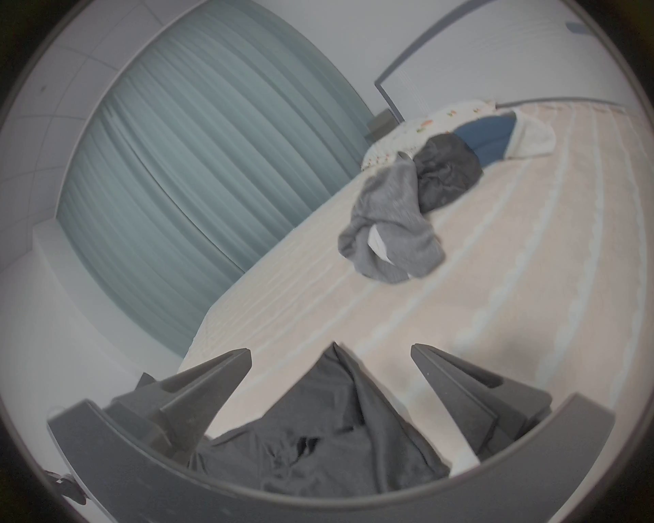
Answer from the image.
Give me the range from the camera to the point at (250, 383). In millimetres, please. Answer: roughly 270 millimetres
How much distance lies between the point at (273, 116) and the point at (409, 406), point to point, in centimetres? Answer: roughly 159.3 centimetres
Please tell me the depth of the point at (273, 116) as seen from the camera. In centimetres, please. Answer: roughly 105.2 centimetres
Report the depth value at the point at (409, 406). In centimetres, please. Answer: roughly 11.8 centimetres
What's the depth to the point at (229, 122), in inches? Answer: roughly 39.2 inches
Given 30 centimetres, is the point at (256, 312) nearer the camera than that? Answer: nope
